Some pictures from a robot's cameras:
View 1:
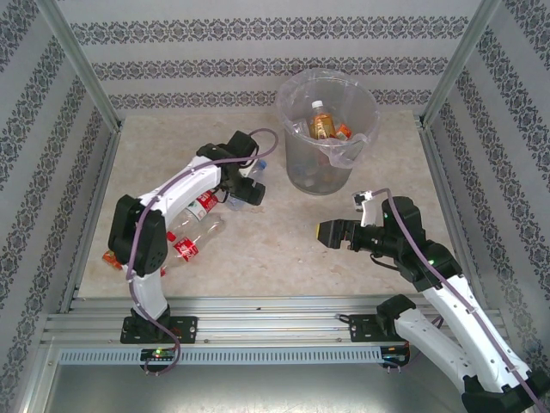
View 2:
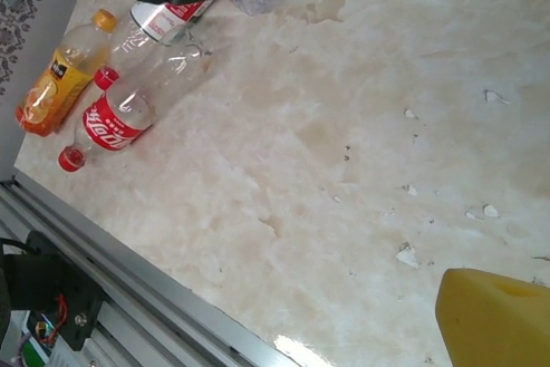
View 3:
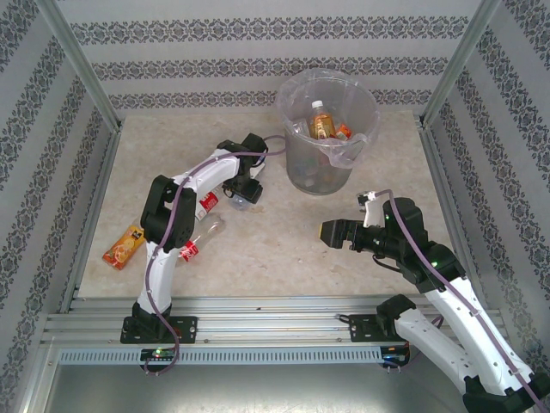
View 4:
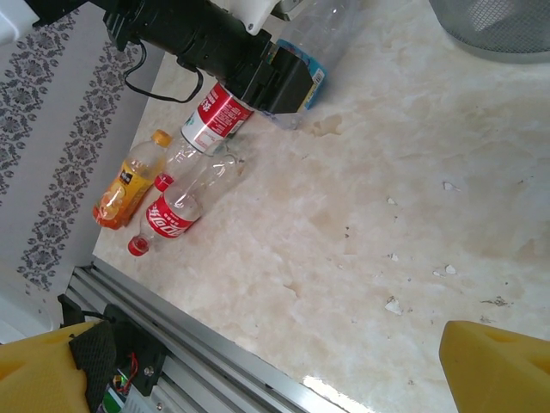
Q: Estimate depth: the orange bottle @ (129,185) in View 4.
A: About 589 mm.
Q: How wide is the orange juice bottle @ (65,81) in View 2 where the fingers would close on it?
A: About 55 mm.
